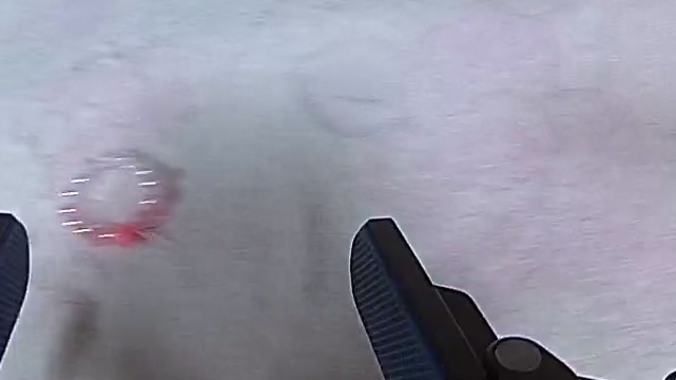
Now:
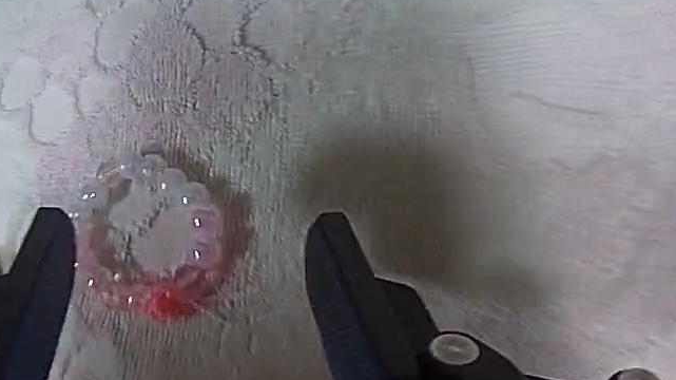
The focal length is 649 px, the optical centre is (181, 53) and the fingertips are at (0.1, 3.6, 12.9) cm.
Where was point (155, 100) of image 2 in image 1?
[123, 120]
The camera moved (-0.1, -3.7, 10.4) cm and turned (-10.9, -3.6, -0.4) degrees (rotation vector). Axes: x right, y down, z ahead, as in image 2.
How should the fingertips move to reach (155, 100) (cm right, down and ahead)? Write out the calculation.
In image 1: (123, 120)
Lens distortion: small
Without the rotation = (123, 120) rotated by (10.9, 3.6, 0.4) degrees = (164, -4)
Parallax in y = -4 − 100 = -104 px
Pixels from centre = -4 − 53 = -57 px
Depth = (focal length × move down − pixels from centre × move ahead) ÷ parallax = (649 × (-3.7) − (-57) × 10.4) ÷ (-104) = (-2401.3 − (-592.8)) ÷ (-104) = -1808.5 ÷ (-104) = 17.4 cm
Right of the camera = (x − centre x) × depth ÷ focal length = (155 − 181) × 17.4 ÷ 649 = -0.7 cm
Down from the camera = (y − centre y) × depth ÷ focal length = (100 − 53) × 17.4 ÷ 649 = 1.3 cm
Offset = (right, down, depth) − fingertips = (-0.7, 1.3, 17.4) − (0.1, 3.6, 12.9) = (-0.8, -2.3, 4.5) cm
Is that point where the fingertips would close? no
